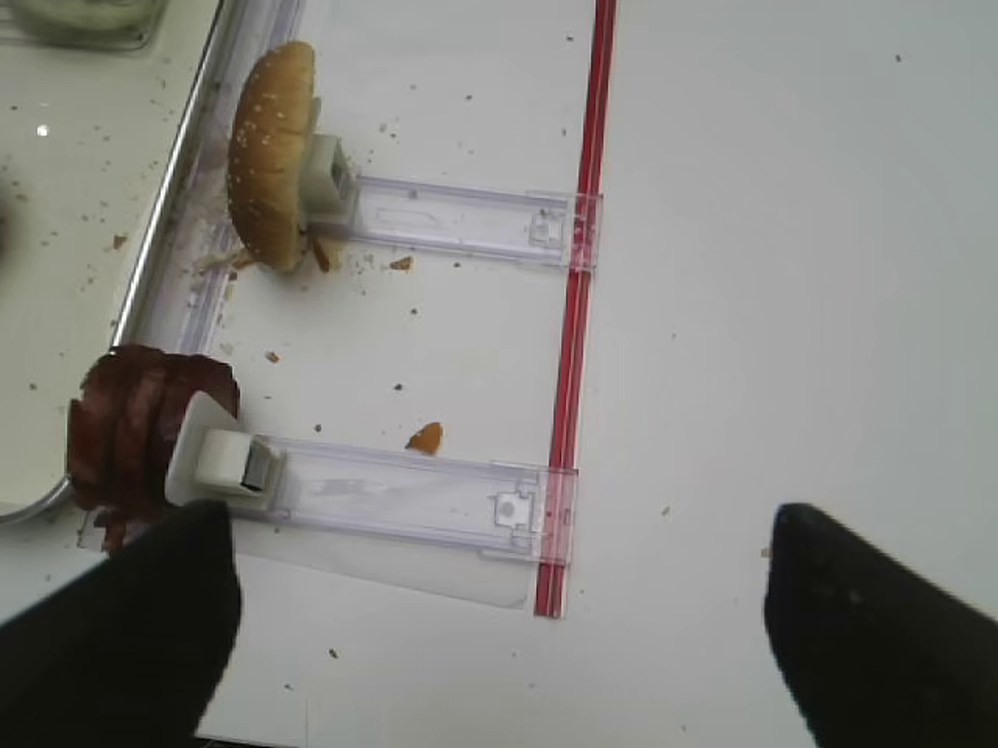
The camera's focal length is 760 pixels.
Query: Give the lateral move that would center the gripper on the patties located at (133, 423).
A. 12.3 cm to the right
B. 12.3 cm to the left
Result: B. 12.3 cm to the left
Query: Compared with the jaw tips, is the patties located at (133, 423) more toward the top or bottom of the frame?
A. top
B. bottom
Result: A. top
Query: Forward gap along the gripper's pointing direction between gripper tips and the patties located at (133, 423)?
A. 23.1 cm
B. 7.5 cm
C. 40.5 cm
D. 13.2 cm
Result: D. 13.2 cm
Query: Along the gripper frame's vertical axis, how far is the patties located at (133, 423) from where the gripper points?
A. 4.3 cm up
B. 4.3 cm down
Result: B. 4.3 cm down
